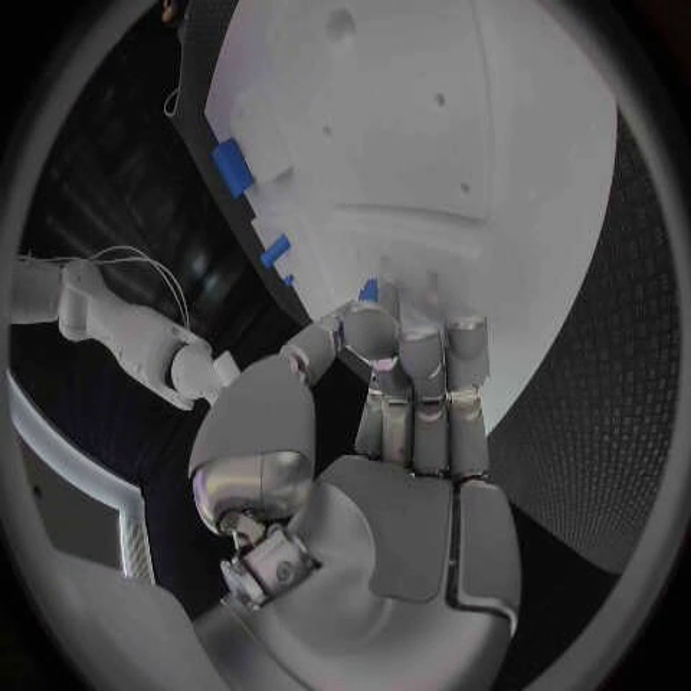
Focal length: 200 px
Input: is the surface at (400,225) further away than 9in from cam
Options: No | Yes
Output: No
Input: Q: distance between the surface at (400,225) and the surface at (392,157)?
Options: 1.4in | 2.2in
Output: 1.4in
Input: Give me the depth of the surface at (359,174).
Options: 2.3in | 3.9in | 1.3in
Output: 3.9in
Input: Would you say the surface at (510,366) is behind the surface at (344,128), depth-wise, from the camera's view?
Options: No | Yes
Output: Yes
Input: Distance from the surface at (282,161) to the surface at (344,128)?
Options: 12.2in | 6.0in | 1.5in | 3.0in
Output: 3.0in
Input: Guess how far the surface at (271,160) is from the lens.
Options: 3.1in | 1.8in | 9.2in | 5.3in
Output: 5.3in
Input: Looking at this photo, what's the depth of the surface at (282,161)?
Options: 5.2in | 2.5in
Output: 5.2in
Input: distance from camera to the surface at (392,157)?
Options: 3.1in | 1.4in
Output: 3.1in
